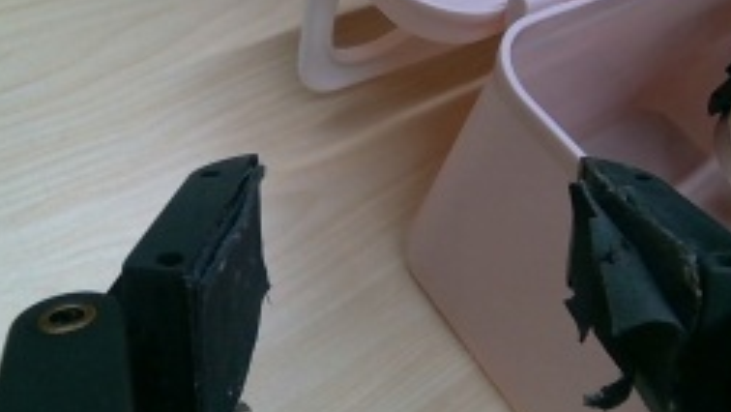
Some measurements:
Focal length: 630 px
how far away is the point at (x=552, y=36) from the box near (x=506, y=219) about 6.4 centimeters
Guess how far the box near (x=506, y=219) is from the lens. about 20.9 centimeters
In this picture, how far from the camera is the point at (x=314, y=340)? about 25.8 centimeters
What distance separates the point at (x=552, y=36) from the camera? about 21.1 centimeters
